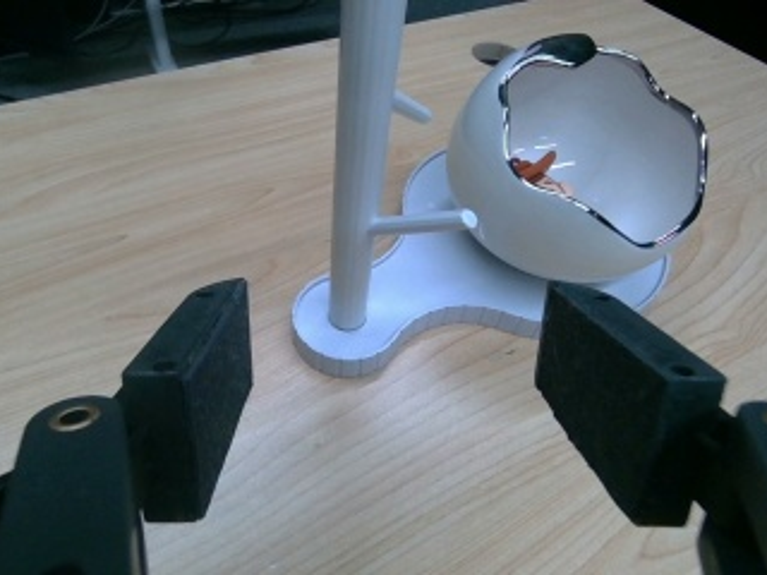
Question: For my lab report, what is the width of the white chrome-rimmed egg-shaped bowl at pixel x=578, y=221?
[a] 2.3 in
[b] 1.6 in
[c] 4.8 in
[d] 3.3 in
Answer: c

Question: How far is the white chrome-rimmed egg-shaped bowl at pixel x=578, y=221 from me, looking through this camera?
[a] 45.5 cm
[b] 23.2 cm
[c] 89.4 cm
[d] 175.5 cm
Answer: b

